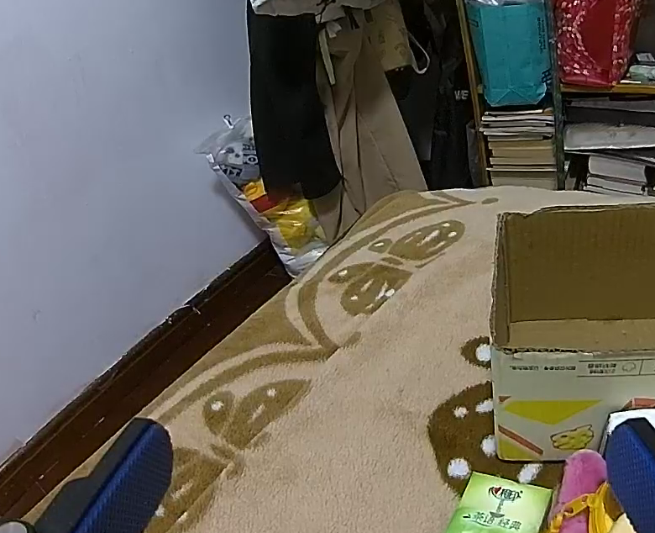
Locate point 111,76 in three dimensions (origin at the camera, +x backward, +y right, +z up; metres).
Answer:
(-1.080, -0.514, 0.438)

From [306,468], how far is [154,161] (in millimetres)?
1026

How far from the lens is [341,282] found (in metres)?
0.584

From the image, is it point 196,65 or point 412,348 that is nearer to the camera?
point 412,348

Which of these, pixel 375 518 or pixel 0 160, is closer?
pixel 375 518

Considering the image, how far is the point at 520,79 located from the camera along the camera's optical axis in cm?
105.9

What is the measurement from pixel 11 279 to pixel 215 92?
69.6 centimetres

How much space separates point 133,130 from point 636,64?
3.970 feet

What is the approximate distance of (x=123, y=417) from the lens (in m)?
1.193

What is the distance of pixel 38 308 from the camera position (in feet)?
3.397

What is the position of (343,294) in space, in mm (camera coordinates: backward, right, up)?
(-564, 17, -30)

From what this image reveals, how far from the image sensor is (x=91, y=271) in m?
1.132

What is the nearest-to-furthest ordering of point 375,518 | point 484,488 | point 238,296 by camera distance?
point 484,488 → point 375,518 → point 238,296

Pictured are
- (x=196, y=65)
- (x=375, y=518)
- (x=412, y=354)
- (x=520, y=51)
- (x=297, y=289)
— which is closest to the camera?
(x=375, y=518)

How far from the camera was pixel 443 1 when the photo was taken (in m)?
1.201

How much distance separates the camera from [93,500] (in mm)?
77

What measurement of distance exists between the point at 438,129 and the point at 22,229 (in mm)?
1042

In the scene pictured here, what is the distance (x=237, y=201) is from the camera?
141.8 centimetres

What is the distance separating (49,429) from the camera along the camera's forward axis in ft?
3.449

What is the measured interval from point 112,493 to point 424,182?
4.122 ft

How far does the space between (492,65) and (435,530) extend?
1044mm

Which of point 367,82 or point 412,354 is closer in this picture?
point 412,354

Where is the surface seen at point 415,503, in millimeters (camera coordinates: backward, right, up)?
(-314, 55, -156)
